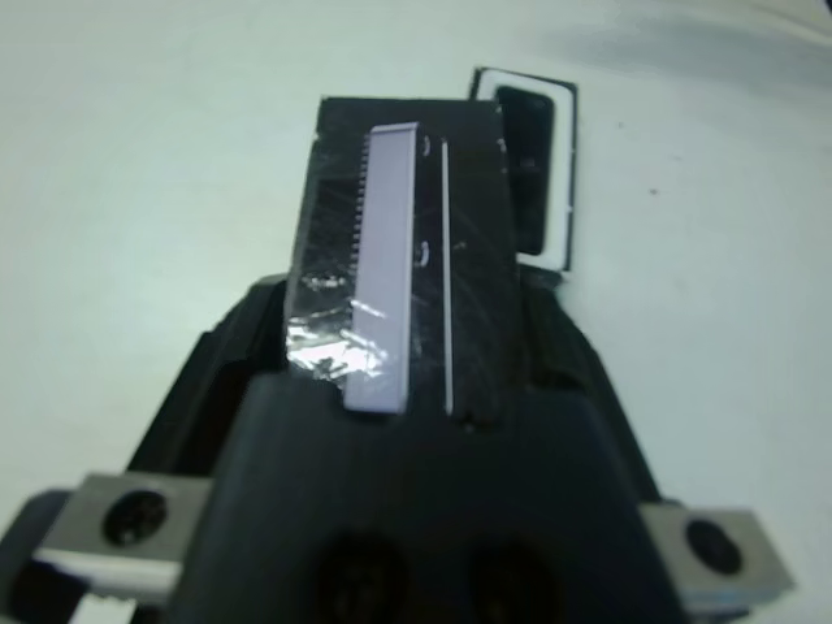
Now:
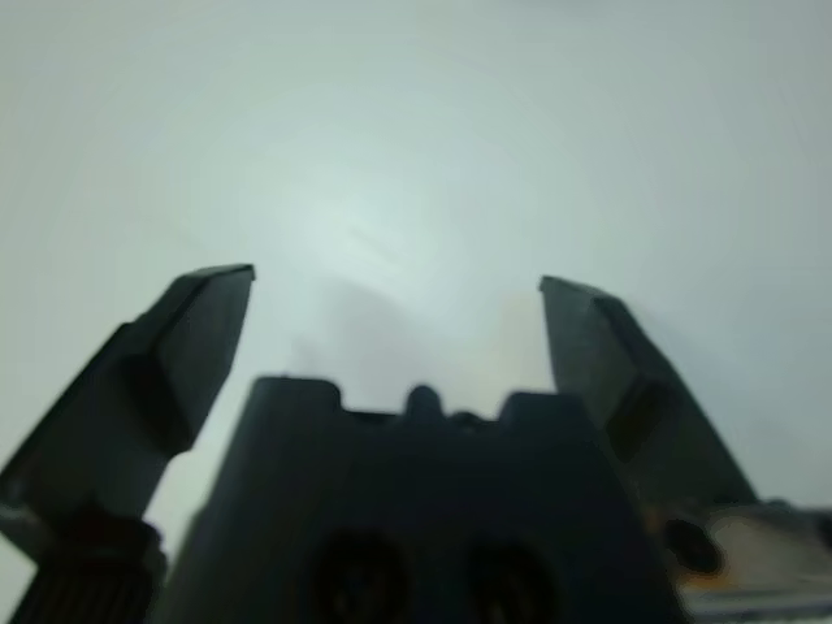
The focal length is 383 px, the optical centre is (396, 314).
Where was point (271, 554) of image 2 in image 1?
on the gripper
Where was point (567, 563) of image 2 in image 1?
on the gripper
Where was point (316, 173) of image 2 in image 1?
hidden
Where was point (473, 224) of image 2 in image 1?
hidden
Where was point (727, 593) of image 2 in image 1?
on the gripper
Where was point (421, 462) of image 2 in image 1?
on the gripper
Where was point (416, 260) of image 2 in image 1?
out of view
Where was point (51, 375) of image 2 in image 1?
out of view
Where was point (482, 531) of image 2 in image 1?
on the gripper
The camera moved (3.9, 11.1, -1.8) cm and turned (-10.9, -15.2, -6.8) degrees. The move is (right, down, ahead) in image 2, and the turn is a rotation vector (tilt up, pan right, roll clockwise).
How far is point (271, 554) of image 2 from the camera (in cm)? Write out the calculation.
Same point in image 1: it moves with the camera, so can't triangulate
Depth ≈ 4.0 cm
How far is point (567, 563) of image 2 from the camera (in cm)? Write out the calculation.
Same point in image 1: it moves with the camera, so can't triangulate
Depth ≈ 4.0 cm
